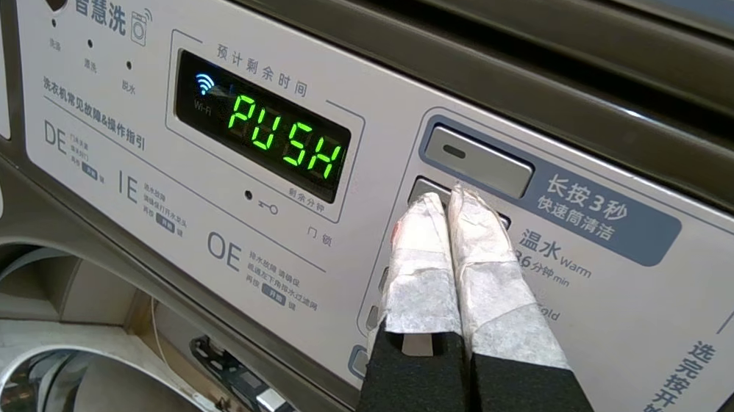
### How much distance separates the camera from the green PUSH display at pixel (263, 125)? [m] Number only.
0.165

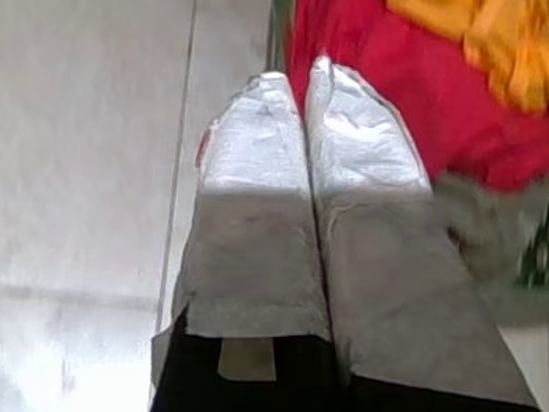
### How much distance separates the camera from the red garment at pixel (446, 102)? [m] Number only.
0.676

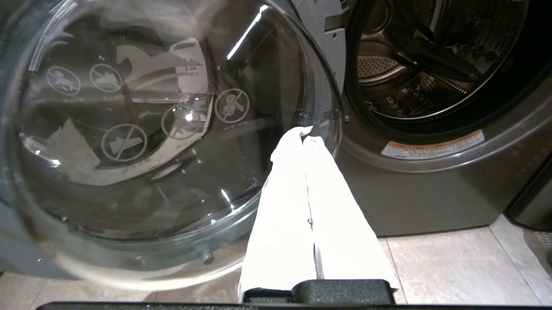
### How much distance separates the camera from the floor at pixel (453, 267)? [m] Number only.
0.797

